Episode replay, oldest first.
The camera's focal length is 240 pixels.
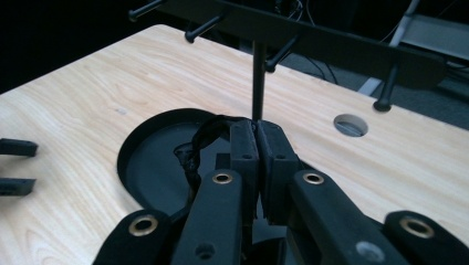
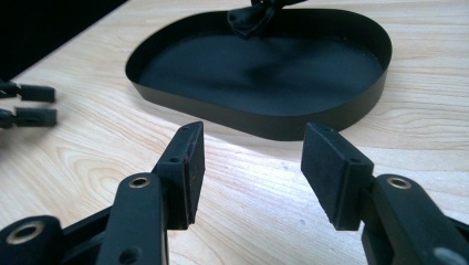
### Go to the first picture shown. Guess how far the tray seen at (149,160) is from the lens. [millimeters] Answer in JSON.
{"value_mm": 328}

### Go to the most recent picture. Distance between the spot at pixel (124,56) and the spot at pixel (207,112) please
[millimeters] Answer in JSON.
{"value_mm": 259}

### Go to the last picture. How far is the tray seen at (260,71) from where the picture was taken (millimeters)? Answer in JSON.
{"value_mm": 257}

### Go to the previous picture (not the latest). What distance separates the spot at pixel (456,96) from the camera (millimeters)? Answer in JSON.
{"value_mm": 1364}

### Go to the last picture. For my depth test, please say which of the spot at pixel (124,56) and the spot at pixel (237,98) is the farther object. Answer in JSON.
{"value": "spot at pixel (124,56)"}

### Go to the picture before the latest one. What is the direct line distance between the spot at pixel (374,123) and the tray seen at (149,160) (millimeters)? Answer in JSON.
{"value_mm": 334}

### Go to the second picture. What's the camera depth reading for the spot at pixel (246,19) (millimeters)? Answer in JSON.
{"value_mm": 226}

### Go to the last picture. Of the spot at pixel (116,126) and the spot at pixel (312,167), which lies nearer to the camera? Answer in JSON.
{"value": "spot at pixel (312,167)"}

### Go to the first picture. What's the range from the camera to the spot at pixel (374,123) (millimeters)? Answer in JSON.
{"value_mm": 363}

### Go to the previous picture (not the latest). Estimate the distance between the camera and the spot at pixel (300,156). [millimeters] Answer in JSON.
{"value_mm": 325}

